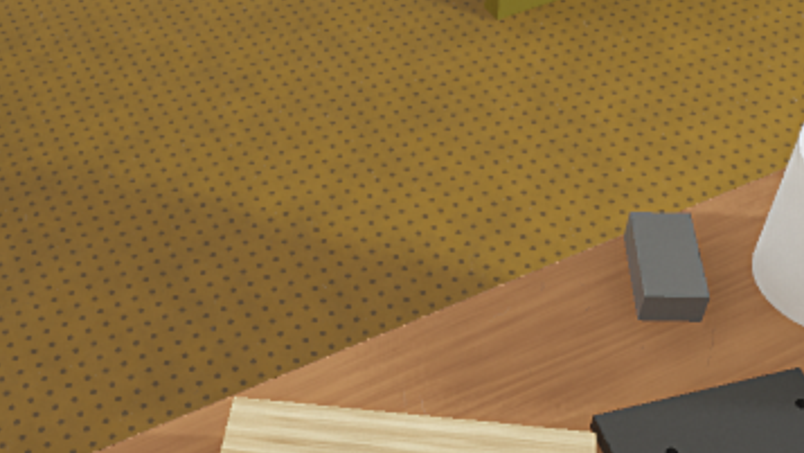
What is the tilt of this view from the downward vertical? 45°.
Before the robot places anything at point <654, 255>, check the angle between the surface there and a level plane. 0°.
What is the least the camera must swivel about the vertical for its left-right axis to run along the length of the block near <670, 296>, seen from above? 89°.
